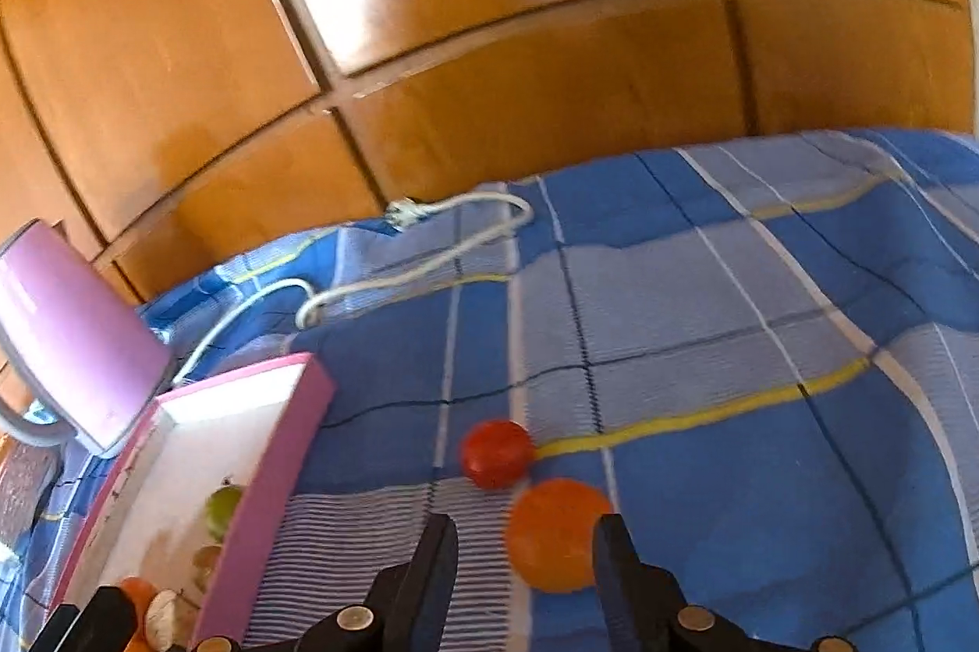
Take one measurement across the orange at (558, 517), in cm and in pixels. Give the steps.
Physical size ≈ 3.8 cm
Edge pixels: (540, 589), (569, 479)
Size in the image = √((569 - 540)² + (589 - 479)²) = 114 px
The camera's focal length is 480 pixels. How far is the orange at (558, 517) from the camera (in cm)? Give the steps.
Depth = focal length · physical size / size in the image = 480 · 3.8 / 114 = 16.0 cm
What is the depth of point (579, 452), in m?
0.21
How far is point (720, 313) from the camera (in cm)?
23.8
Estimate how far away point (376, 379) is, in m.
0.28
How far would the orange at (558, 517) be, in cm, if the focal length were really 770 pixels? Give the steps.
Depth = focal length · physical size / size in the image = 770 · 3.8 / 114 = 25.7 cm
